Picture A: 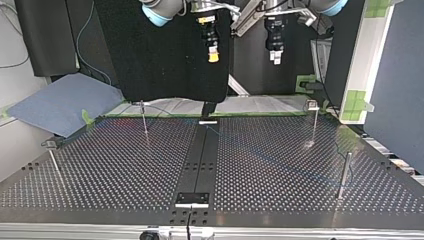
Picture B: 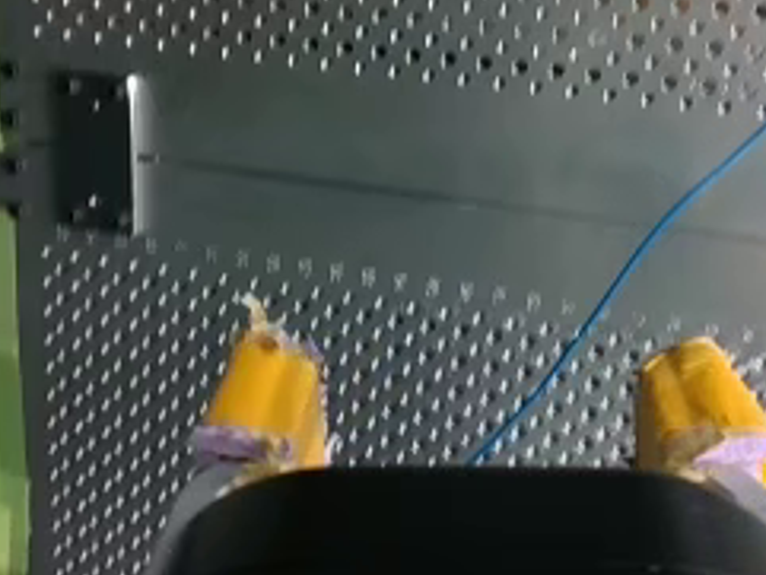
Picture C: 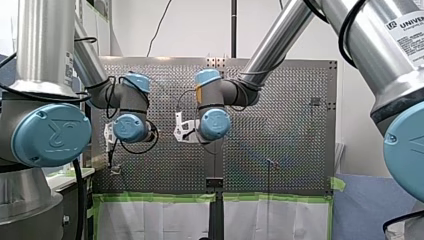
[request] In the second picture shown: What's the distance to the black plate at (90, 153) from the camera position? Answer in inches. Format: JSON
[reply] {"result_in": 22.8}
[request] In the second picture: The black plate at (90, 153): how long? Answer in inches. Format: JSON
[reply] {"result_in": 3.8}
